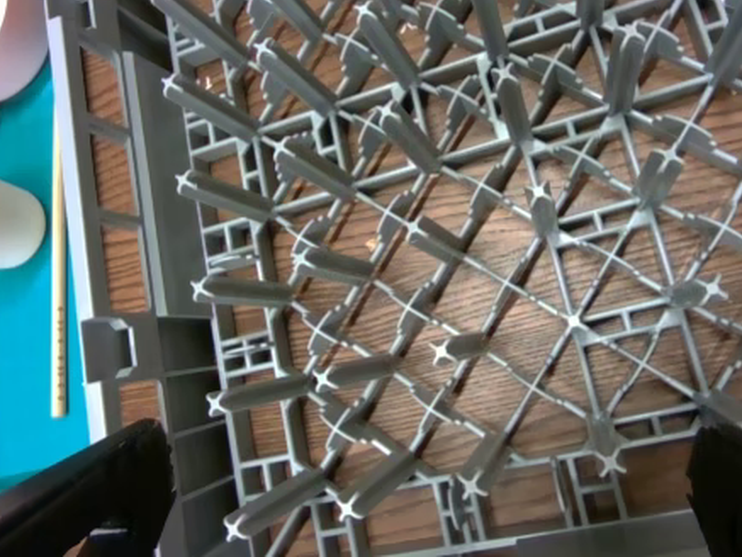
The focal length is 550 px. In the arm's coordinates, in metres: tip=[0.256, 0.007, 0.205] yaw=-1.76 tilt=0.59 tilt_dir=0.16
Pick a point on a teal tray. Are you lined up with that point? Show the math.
Teal tray: pixel (34, 438)
Going straight down, the gripper lands at: (519, 360)
Gap right in the image ≈ -0.328 m
Gap up in the image ≈ -0.062 m
Image right, in the arm's axes = (cos(yaw), sin(yaw)) = (cos(-1.76), sin(-1.76)) = (-0.188, -0.982)
Image up, in the arm's axes = (-sin(yaw), cos(yaw)) = (0.982, -0.188)
Move = gap right * image right + gap up * image up = -0.328 * (-0.188, -0.982) + (-0.062) * (0.982, -0.188) = (0.001, 0.334) m
Goal = tip + move = (0.256, 0.007) + (0.001, 0.334) = (0.257, 0.341) m
Distance to move = sqrt(0.001^2 + 0.334^2) = 0.334 m
Lined up (within 0.02 m)? 0.334 >= 0.02, so no
